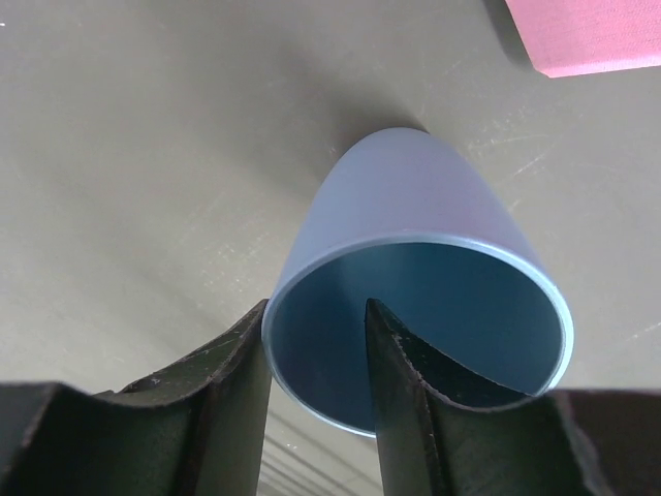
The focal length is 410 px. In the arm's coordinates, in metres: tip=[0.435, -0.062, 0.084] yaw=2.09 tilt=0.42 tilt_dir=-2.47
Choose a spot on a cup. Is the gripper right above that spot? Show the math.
Cup: at (413, 186)
Where the gripper would land: (320, 306)
Offset right in the picture ≈ 0.027 m
Offset up in the picture ≈ 0.050 m
Picture right, in the arm's axes = (cos(yaw), sin(yaw)) = (cos(2.09), sin(2.09)) = (-0.496, 0.868)
Picture up, in the arm's axes = (-sin(yaw), cos(yaw)) = (-0.868, -0.496)
Move = offset right · picture right + offset up · picture up = 0.027 · (-0.496, 0.868) + 0.050 · (-0.868, -0.496) = (-0.057, -0.001) m
New position = tip + move = (0.435, -0.062) + (-0.057, -0.001) = (0.378, -0.063) m
Length of the move = √((-0.057)² + (-0.001)²) = 0.057 m
Lined up (within 0.02 m)? 0.057 ≥ 0.02, so no
